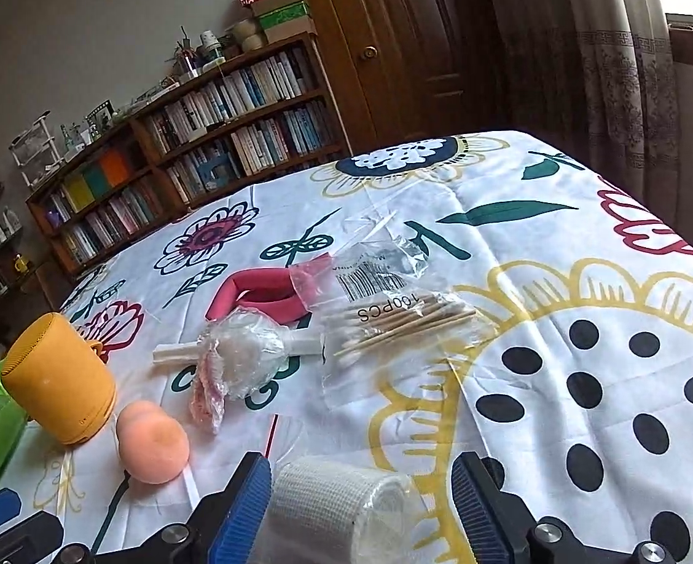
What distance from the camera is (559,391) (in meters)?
0.14

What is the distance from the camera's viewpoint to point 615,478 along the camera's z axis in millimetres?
100

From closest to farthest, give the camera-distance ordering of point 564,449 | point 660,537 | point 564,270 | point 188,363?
point 660,537 < point 564,449 < point 564,270 < point 188,363

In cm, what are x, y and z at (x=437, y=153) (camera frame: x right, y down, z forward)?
(10.6, -16.0, 43.5)

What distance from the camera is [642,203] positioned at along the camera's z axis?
936mm

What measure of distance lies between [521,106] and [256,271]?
1588 millimetres

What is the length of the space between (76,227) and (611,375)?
7.173 ft

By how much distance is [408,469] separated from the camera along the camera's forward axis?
0.443 ft

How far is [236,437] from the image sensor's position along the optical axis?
0.17 metres

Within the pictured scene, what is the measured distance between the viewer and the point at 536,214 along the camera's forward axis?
26.2 cm

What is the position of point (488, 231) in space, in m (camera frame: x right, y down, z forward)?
(0.101, -0.039, 0.260)

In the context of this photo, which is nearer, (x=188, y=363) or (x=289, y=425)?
(x=289, y=425)

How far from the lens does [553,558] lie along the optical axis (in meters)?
0.05

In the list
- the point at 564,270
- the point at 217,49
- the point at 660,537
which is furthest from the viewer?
the point at 217,49

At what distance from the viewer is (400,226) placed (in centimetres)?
30.1

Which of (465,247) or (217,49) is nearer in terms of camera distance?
(465,247)

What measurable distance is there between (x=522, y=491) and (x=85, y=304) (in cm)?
55.7

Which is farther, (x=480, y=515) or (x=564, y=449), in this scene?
(x=564, y=449)

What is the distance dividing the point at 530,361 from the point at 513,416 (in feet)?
0.10

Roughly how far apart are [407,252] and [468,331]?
69 millimetres

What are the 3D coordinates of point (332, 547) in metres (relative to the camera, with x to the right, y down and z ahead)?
(-0.005, 0.075, 0.089)

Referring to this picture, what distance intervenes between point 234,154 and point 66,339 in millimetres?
1488

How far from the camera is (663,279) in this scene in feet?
0.56
